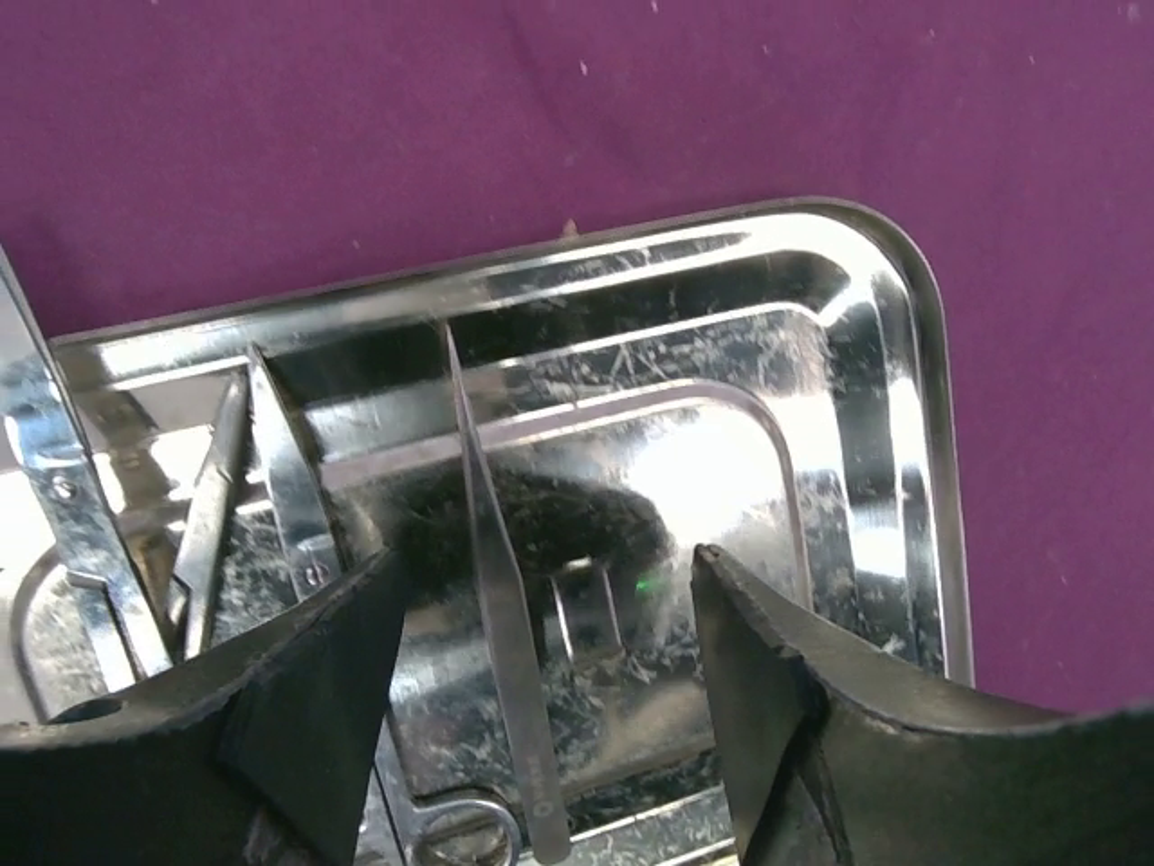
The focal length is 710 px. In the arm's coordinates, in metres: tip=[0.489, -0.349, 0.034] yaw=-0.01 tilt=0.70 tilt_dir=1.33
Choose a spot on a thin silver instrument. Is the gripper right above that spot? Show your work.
Thin silver instrument: pixel (494, 560)
Going straight down, the gripper lands at: (544, 542)
Offset right in the picture ≈ -0.011 m
Offset up in the picture ≈ -0.003 m
Picture right, in the arm's axes = (cos(yaw), sin(yaw)) = (cos(-0.01), sin(-0.01)) = (1.000, -0.010)
Picture up, in the arm's axes = (-sin(yaw), cos(yaw)) = (0.010, 1.000)
Move = offset right × picture right + offset up × picture up = -0.011 × (1.000, -0.010) + (-0.003) × (0.010, 1.000) = (-0.011, -0.003) m
Target = tip + move = (0.489, -0.349) + (-0.011, -0.003) = (0.478, -0.352) m
Distance to move = √((-0.011)² + (-0.003)²) = 0.011 m
Lined up (within 0.02 m)? 0.011 < 0.02, so yes
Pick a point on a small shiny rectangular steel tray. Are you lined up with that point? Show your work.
Small shiny rectangular steel tray: pixel (727, 379)
Going straight down, the gripper lands at: (544, 542)
Offset right in the picture ≈ 0.042 m
Offset up in the picture ≈ 0.035 m
Picture right, in the arm's axes = (cos(yaw), sin(yaw)) = (cos(-0.01), sin(-0.01)) = (1.000, -0.010)
Picture up, in the arm's axes = (-sin(yaw), cos(yaw)) = (0.010, 1.000)
Move = offset right × picture right + offset up × picture up = 0.042 × (1.000, -0.010) + 0.035 × (0.010, 1.000) = (0.042, 0.035) m
Target = tip + move = (0.489, -0.349) + (0.042, 0.035) = (0.531, -0.314) m
Distance to move = √(0.042² + 0.035²) = 0.055 m
Lined up (within 0.02 m)? 0.055 ≥ 0.02, so no
